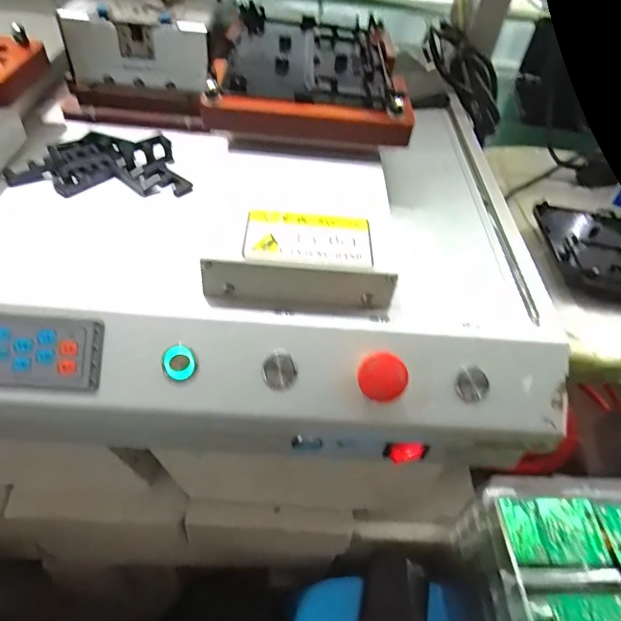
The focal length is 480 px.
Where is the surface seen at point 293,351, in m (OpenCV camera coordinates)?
(-0.011, 0.025, 0.297)

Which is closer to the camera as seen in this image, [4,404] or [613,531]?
[4,404]

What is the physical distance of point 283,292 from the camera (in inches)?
11.89

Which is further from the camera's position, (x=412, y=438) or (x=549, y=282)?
(x=549, y=282)

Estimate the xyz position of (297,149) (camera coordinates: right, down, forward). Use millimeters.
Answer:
(-10, -125, 377)

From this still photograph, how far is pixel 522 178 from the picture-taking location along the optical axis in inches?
27.70

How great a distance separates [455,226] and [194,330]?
0.718 feet

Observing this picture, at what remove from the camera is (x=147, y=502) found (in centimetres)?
56.3

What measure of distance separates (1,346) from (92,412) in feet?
0.21

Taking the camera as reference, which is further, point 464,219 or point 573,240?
point 573,240

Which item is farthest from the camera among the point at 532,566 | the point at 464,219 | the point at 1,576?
the point at 1,576

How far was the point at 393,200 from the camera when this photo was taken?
384 mm

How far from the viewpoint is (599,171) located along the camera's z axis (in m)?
0.72

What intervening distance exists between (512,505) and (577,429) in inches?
31.55

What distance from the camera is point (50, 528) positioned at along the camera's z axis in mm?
554

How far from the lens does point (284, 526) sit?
557 millimetres

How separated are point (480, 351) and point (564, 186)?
1.751 ft

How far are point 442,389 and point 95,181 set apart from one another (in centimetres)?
29.3

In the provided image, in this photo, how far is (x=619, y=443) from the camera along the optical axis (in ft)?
3.69

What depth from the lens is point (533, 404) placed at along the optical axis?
0.998ft

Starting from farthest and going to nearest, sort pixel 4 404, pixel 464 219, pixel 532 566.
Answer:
pixel 532 566 > pixel 464 219 > pixel 4 404

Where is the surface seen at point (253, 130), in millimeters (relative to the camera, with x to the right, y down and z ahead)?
(-43, -135, 364)

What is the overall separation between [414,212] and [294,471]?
1.047 feet
